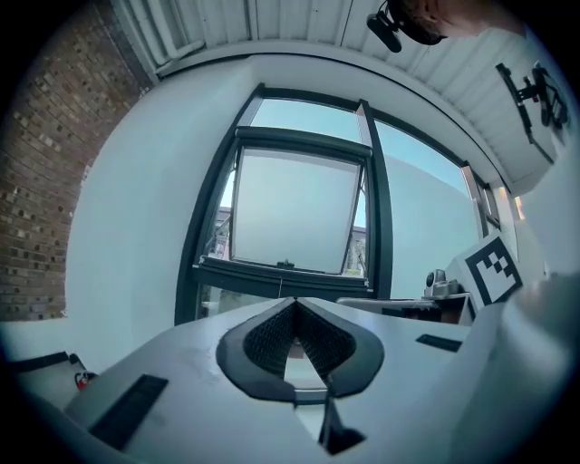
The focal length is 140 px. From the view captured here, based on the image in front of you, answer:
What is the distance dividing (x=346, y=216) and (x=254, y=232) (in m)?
0.625

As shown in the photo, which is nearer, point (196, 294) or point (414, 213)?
point (196, 294)

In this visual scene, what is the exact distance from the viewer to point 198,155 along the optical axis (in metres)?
0.502

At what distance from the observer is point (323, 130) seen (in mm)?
831

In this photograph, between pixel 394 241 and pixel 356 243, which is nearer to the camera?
pixel 394 241

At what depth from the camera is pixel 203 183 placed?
58.2cm

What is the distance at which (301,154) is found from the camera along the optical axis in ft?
2.569

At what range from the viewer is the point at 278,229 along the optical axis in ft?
2.912

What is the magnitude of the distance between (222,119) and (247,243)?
2.542 feet

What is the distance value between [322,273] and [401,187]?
799mm

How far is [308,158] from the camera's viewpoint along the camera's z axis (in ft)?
2.629

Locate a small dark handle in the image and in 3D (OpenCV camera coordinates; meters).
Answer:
(285, 264), at (-0.048, 0.223, 0.909)

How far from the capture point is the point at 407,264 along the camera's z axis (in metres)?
0.640

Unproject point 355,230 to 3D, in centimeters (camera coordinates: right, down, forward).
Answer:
(39.9, -0.4, 82.7)

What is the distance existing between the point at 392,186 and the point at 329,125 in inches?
24.83

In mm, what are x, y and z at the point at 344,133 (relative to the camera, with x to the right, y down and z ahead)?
(375, -711, 834)

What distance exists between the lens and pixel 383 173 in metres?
0.656

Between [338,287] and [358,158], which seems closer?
[338,287]
